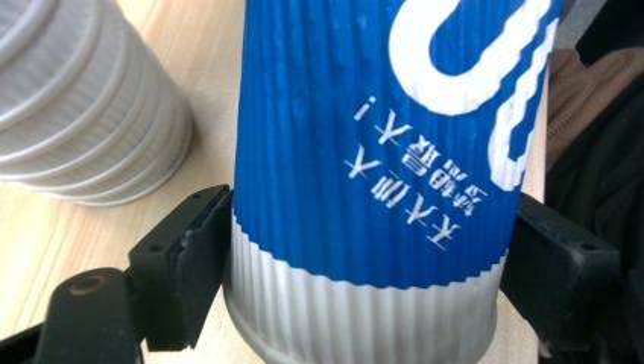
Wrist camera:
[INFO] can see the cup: True.
